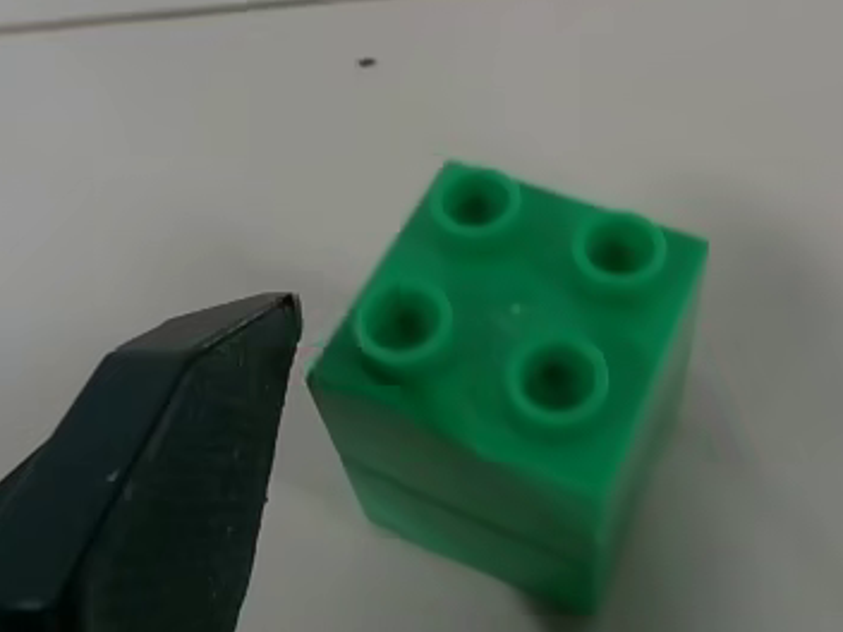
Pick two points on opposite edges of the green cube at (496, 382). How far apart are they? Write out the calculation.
Real size ≈ 4.6 cm
Edges: (429, 548), (572, 200)
Apparent size = sqrt((572 - 429)^2 + (548 - 200)^2) = 376 px
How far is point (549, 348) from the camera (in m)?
0.098
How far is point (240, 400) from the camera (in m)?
0.086
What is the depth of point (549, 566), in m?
0.107
